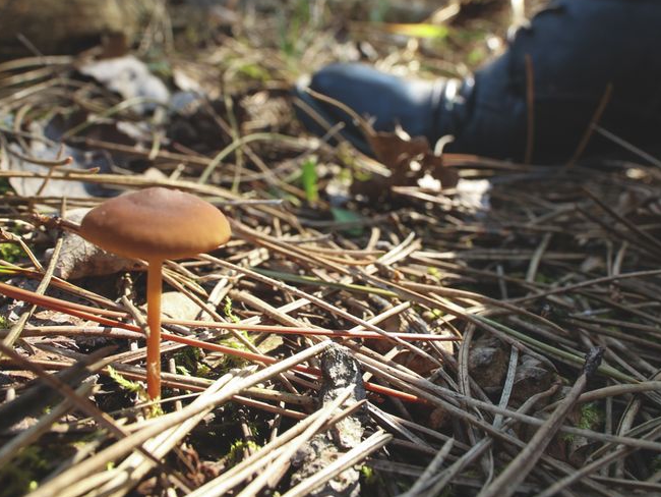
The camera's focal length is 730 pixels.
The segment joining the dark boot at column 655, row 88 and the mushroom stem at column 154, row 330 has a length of 0.31 m.
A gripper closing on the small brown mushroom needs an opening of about 0.03 m.
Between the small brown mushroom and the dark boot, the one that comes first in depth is the small brown mushroom.
